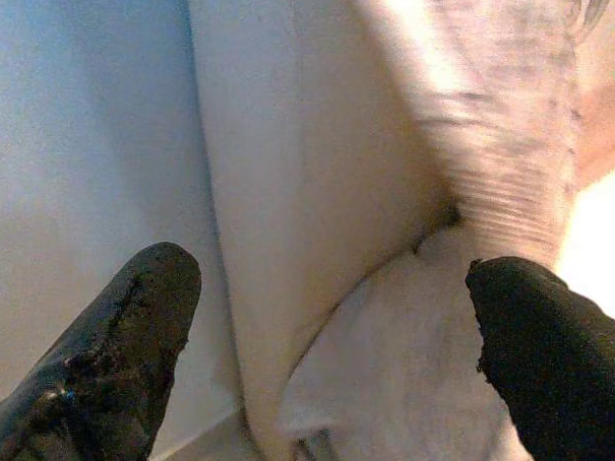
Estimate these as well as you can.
Operator: What's the depth to the point at (25, 13) in centimetres?
Robot: 24.2
Operator: The point at (83, 155) — depth in centimetres?
Robot: 31.2
Operator: Who is nearer to the camera, the point at (73, 191) or the point at (122, 420)?
Robot: point at (122, 420)
Operator: What distance is the point at (520, 305) from the camera at in centimetres?
Robot: 8.2
Operator: Estimate the distance that separates the point at (520, 305) and the point at (25, 13). I need it in centimetres.
Robot: 30.0
Operator: Estimate how far from the lens the point at (181, 19) is. I need it in centimetres.
Robot: 28.8
Operator: In three-dimensional space, how far apart are the point at (83, 155) and the point at (518, 278) in centimetres?
Robot: 32.0
